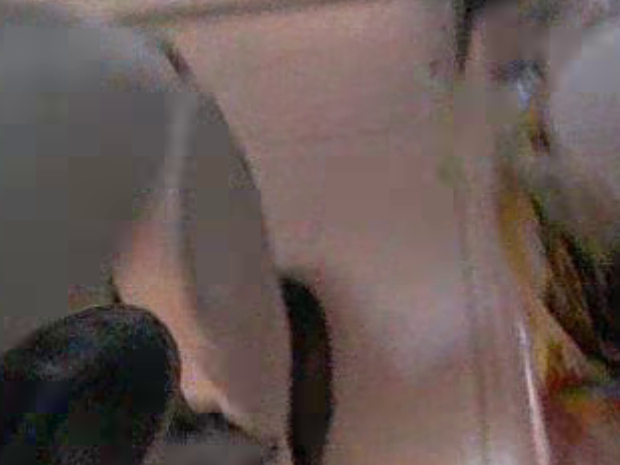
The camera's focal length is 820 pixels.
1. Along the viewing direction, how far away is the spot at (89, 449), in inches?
3.1 in
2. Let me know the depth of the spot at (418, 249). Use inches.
21.3 in
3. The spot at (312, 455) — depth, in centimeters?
53.6 cm
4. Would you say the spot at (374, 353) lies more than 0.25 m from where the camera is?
yes
